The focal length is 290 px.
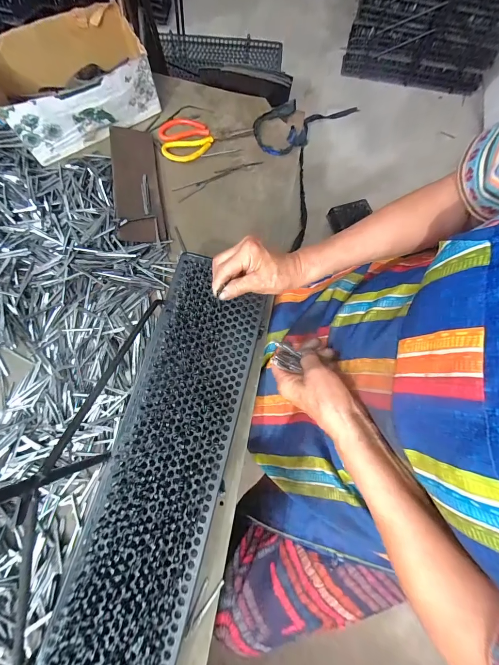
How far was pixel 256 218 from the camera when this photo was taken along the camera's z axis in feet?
1.817

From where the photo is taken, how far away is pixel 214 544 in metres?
0.409

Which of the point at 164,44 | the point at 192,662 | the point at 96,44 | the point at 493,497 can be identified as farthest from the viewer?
the point at 164,44

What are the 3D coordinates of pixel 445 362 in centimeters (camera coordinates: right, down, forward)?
(14.6, 2.1, 24.0)

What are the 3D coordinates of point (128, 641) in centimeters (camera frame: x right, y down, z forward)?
(-13.1, 32.3, 31.1)

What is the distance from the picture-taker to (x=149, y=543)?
1.112 feet

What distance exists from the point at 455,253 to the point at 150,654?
49.3 centimetres

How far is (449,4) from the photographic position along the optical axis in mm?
1046

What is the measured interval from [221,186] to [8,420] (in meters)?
0.542

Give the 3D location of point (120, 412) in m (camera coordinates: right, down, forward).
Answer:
(-0.199, 0.118, 0.424)

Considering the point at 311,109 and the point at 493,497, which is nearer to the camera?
the point at 493,497

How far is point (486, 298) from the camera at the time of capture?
224mm

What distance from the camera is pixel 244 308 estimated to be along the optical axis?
425mm

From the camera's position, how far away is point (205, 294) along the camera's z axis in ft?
1.384

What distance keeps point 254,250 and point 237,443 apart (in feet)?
0.934

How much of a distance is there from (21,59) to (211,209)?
0.484 meters

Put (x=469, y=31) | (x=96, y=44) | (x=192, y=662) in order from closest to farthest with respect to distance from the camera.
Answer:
(x=192, y=662), (x=96, y=44), (x=469, y=31)

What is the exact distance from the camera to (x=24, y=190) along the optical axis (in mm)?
510

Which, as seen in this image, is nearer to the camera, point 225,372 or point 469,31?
point 225,372

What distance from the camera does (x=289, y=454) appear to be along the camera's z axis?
1.581 feet

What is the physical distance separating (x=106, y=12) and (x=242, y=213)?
484 millimetres

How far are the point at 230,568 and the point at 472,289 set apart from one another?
481 millimetres

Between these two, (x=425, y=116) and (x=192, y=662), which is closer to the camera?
(x=192, y=662)
